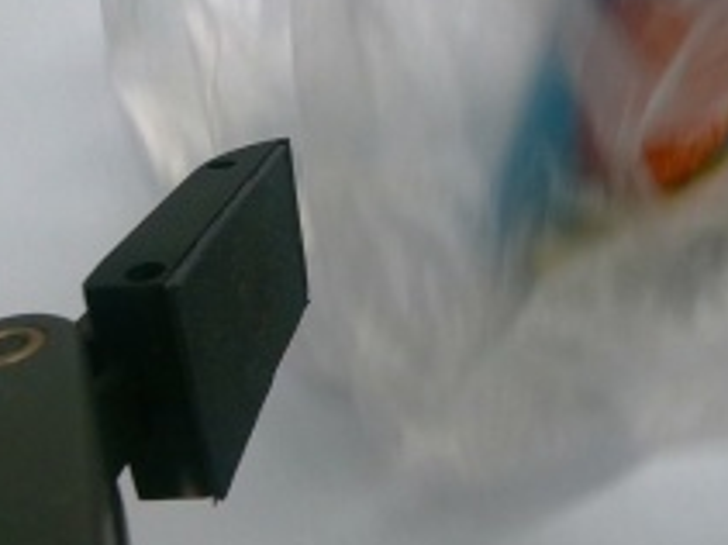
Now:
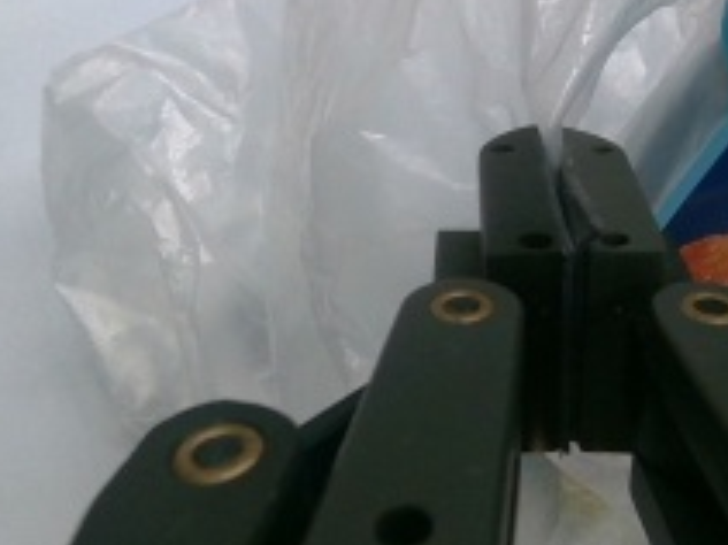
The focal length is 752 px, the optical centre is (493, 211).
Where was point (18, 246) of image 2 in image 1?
[82, 81]
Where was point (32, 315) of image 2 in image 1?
[91, 128]
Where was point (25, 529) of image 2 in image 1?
[80, 269]
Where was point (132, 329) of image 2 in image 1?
[169, 127]
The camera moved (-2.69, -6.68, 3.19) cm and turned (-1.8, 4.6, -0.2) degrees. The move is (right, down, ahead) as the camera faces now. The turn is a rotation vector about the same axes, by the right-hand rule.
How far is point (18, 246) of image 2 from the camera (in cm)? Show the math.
Match in image 1: (82, 81)
Lens distortion: small
With the camera's turn undone = (82, 81) rotated by (1.8, -4.6, 0.2) degrees = (-3, 48)
Disparity in y = 48 - 246 = -198 px
Pixels from centre = 48 - 211 = -163 px
Depth = (focal length * move down - pixels from centre * move ahead) / disparity = (752 * (-6.68) - (-163) * 3.19) / (-198) = (-5023.36 - (-519.97)) / (-198) = -4503.39 / (-198) = 22.7 cm
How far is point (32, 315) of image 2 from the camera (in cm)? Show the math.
Match in image 1: (91, 128)
Lens distortion: small
With the camera's turn undone = (91, 128) rotated by (1.8, -4.6, 0.2) degrees = (8, 98)
Disparity in y = 98 - 315 = -217 px
Pixels from centre = 98 - 211 = -113 px
Depth = (focal length * move down - pixels from centre * move ahead) / disparity = (752 * (-6.68) - (-113) * 3.19) / (-217) = (-5023.36 - (-360.47)) / (-217) = -4662.89 / (-217) = 21.5 cm
